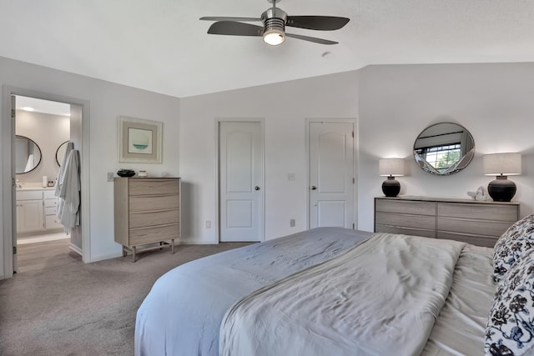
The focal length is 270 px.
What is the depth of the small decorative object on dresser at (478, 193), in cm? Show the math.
Opposite edges: (467, 193), (488, 193)
Real span ≈ 23.5 cm
Span in the image = 488 - 467 = 21 px
Depth = focal length · real span / span in the image = 270 · 23.5 / 21 = 302.1 cm
